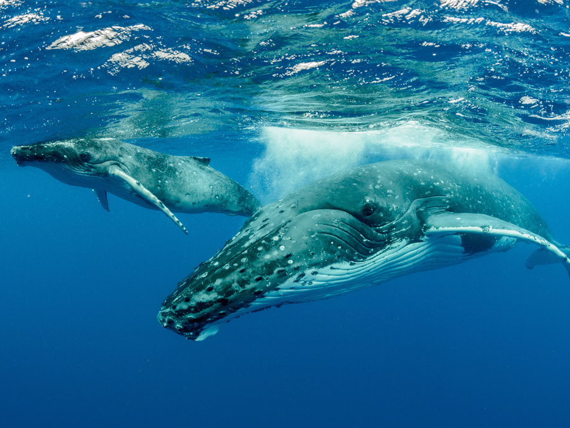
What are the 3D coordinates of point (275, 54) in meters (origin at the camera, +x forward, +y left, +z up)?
(8.24, 0.23, 3.77)

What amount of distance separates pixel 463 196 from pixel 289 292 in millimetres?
3783

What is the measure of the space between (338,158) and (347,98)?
20279 mm

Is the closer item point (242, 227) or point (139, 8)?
point (242, 227)

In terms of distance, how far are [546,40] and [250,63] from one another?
6525 mm

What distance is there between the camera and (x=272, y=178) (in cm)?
5806

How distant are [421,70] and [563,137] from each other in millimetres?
13461

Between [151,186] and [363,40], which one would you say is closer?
[151,186]

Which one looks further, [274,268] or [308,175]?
[308,175]

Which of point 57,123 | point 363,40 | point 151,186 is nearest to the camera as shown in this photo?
point 151,186

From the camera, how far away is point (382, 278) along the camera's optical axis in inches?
168

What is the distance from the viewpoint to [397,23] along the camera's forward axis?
6773mm

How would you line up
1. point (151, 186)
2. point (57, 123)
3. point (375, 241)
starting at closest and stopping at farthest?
point (375, 241) < point (151, 186) < point (57, 123)

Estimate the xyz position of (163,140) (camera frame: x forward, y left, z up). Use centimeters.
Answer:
(2091, 735, 441)

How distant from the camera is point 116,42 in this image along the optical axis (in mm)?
7534

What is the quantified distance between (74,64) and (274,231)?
833 centimetres

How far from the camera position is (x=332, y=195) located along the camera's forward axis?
12.9 feet

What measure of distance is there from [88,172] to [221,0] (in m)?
3.75

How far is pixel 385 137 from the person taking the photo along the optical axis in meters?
21.7

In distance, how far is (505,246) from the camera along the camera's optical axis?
6453mm

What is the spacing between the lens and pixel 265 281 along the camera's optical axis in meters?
2.62

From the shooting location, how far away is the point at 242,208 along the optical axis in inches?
291

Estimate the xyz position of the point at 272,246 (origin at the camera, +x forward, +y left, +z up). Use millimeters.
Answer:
(2880, 108, -276)
